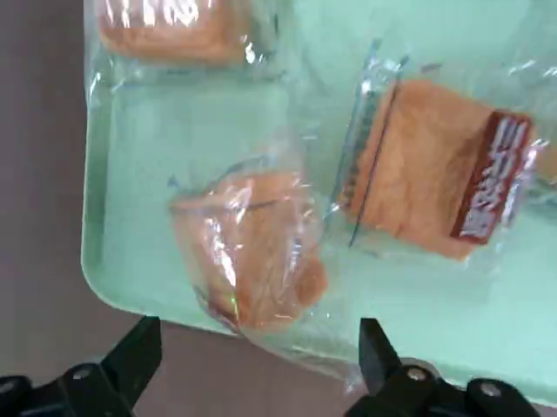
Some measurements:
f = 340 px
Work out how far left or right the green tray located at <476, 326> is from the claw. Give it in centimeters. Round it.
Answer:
14 centimeters right
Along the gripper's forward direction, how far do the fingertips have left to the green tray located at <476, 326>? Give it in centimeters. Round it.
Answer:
7 centimeters
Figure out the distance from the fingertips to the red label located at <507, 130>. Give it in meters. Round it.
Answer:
0.14 meters
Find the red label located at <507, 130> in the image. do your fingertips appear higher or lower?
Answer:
lower
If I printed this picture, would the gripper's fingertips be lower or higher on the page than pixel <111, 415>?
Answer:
higher
